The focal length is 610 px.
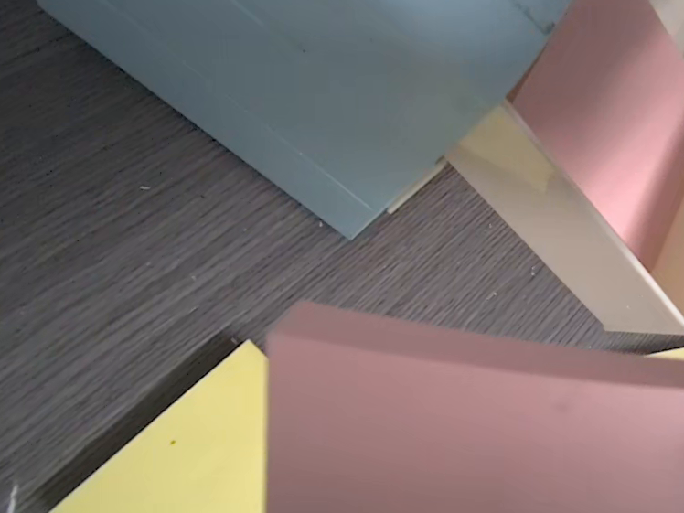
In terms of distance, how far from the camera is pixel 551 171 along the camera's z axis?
0.152 m

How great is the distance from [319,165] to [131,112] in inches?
3.44

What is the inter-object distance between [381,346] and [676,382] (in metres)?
0.036

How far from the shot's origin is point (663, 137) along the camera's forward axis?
19.6 cm

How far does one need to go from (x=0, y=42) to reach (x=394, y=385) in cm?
24.8

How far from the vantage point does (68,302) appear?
25.8 centimetres

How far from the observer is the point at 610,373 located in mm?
68

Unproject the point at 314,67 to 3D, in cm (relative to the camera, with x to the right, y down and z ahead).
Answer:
(-0.5, -4.6, 17.3)

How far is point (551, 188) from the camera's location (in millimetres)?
158

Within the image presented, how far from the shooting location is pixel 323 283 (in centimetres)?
27.8

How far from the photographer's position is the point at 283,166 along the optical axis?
0.814ft

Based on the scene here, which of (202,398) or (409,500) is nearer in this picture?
(409,500)

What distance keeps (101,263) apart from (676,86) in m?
0.219

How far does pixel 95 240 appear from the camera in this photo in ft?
0.868

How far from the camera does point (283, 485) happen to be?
0.252 ft

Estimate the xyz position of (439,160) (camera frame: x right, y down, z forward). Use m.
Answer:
(0.028, -0.025, 0.174)

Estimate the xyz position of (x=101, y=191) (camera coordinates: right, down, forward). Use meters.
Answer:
(-0.082, -0.022, 0.268)

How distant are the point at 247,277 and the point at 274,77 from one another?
0.325ft

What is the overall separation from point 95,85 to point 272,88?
0.337ft
